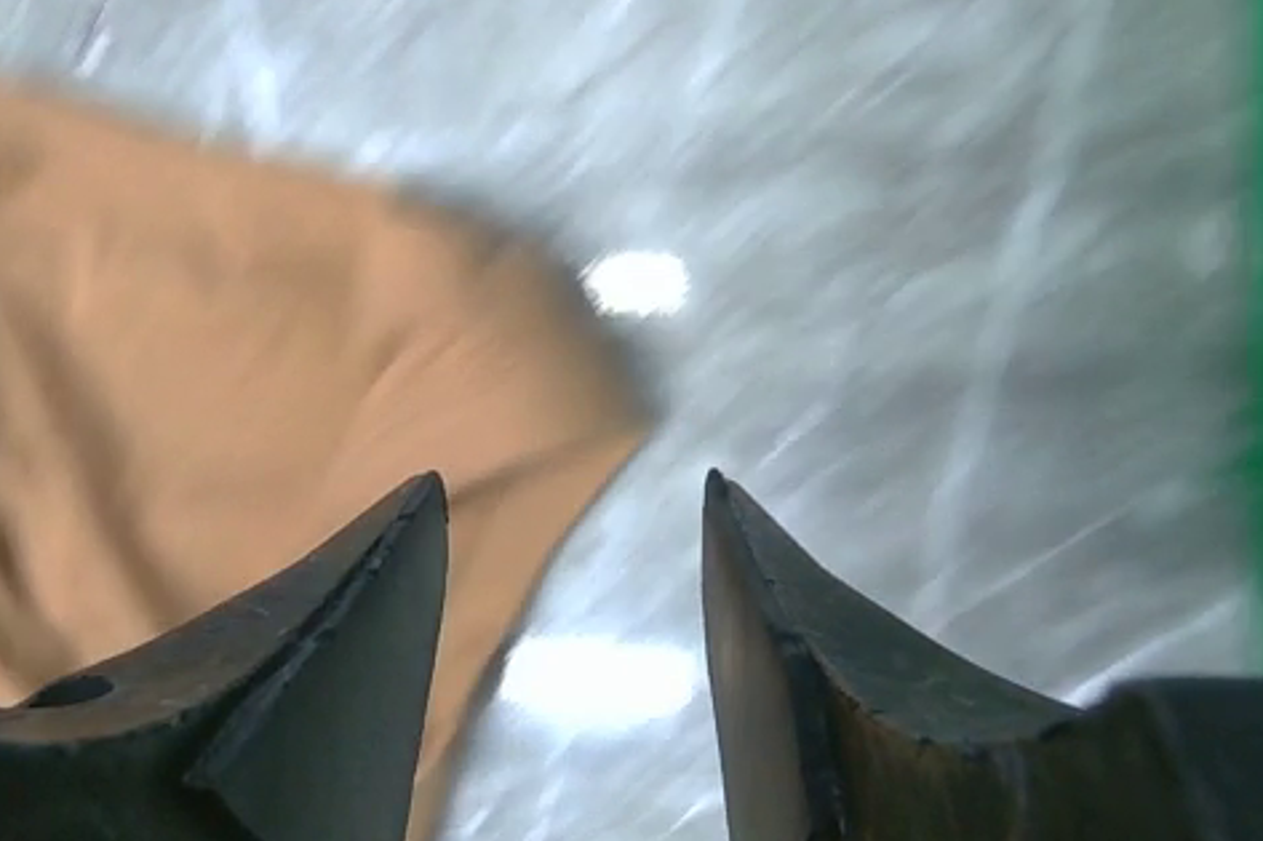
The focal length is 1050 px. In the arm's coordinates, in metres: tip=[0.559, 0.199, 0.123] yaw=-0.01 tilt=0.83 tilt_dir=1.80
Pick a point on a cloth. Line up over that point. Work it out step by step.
Cloth: pixel (113, 361)
Where the gripper would land: (701, 416)
Gap right in the picture ≈ -0.160 m
Gap up in the picture ≈ 0.011 m
Picture right, in the arm's axes = (cos(yaw), sin(yaw)) = (cos(-0.01), sin(-0.01)) = (1.000, -0.010)
Picture up, in the arm's axes = (-sin(yaw), cos(yaw)) = (0.010, 1.000)
Move = gap right · picture right + gap up · picture up = -0.160 · (1.000, -0.010) + 0.011 · (0.010, 1.000) = (-0.160, 0.013) m
Target = tip + move = (0.559, 0.199) + (-0.160, 0.013) = (0.399, 0.212) m
Length of the move = √((-0.160)² + 0.013²) = 0.161 m
Lined up to begin with (within 0.02 m)? 0.161 ≥ 0.02, so no
